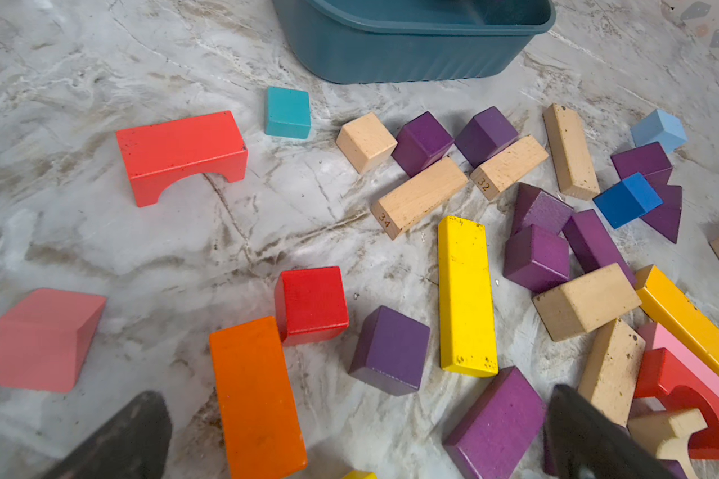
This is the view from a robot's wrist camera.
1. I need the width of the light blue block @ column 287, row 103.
About 2.8 cm
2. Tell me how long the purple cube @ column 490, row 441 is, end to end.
About 5.8 cm
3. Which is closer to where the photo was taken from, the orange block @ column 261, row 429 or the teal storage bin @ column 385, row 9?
The orange block
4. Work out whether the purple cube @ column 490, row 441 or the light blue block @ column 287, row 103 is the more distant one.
The light blue block
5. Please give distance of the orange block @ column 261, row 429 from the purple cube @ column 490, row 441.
About 11.7 cm
